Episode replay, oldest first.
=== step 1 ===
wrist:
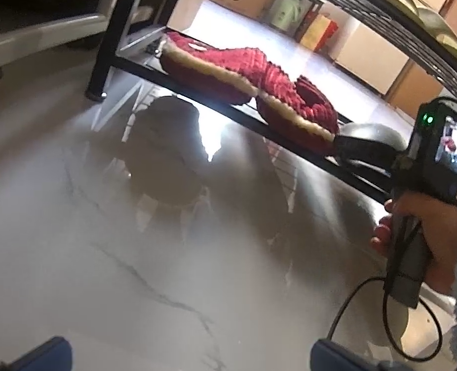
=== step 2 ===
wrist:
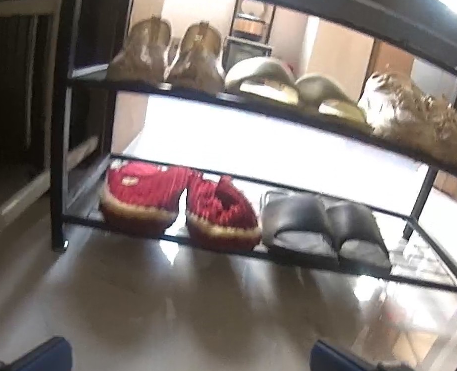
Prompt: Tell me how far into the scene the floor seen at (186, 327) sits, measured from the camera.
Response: About 0.422 metres

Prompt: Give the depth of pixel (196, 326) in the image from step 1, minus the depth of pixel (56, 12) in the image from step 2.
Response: -0.266 metres

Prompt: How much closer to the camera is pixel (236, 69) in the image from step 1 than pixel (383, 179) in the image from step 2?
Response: 1.013 metres

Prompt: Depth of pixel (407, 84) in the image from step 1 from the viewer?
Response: About 2.466 metres

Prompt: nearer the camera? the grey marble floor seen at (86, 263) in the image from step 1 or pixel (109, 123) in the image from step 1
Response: The grey marble floor seen at (86, 263) in the image from step 1

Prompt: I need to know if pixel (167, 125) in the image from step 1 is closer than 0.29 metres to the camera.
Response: No

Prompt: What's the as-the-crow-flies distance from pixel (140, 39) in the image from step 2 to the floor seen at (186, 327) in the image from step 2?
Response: About 0.366 metres

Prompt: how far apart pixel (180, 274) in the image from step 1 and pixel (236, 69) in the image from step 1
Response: About 0.249 metres

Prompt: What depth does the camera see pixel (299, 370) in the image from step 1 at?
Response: About 0.237 metres

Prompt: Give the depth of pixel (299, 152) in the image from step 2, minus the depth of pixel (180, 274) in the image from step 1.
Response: 1.170 metres

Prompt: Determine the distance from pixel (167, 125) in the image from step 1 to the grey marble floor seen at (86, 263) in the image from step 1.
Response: About 0.246 metres

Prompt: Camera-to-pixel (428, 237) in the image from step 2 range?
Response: About 0.769 metres

